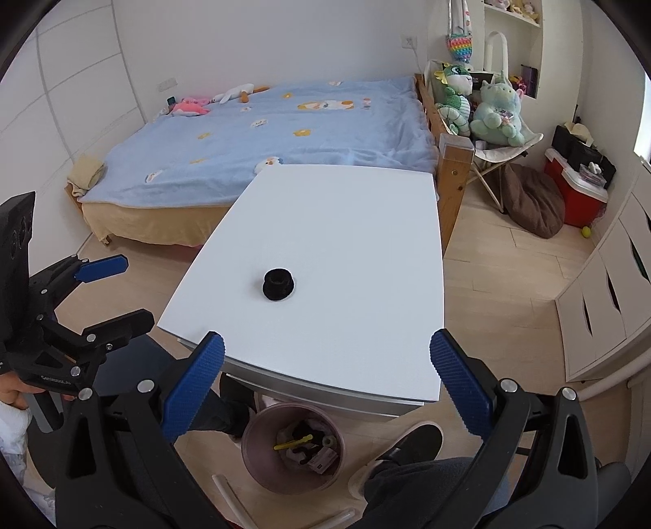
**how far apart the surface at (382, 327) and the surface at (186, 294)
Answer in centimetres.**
25.7

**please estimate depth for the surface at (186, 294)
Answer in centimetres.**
30.5

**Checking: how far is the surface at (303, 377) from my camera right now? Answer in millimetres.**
224

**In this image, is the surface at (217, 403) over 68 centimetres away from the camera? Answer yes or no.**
No.

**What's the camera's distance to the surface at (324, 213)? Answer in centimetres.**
37.6

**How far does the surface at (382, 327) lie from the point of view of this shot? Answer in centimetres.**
24.9

